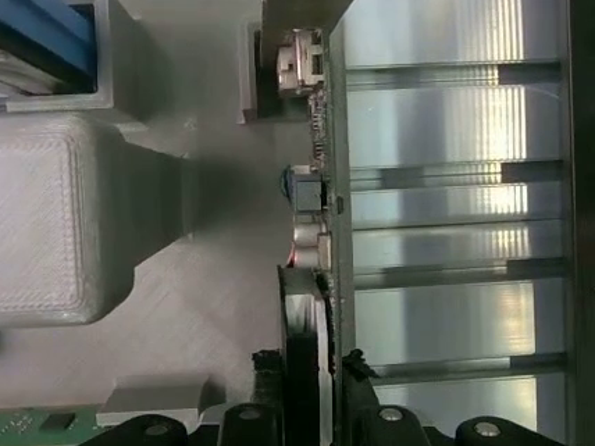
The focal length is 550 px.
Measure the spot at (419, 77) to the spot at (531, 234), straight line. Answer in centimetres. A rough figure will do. 8 centimetres
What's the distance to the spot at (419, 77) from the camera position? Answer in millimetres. 217 millimetres
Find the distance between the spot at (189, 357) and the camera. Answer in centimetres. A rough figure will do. 21 centimetres
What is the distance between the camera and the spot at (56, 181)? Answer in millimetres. 69 millimetres
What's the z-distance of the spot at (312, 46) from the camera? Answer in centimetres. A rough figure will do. 12 centimetres
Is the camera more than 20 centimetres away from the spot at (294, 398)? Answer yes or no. no
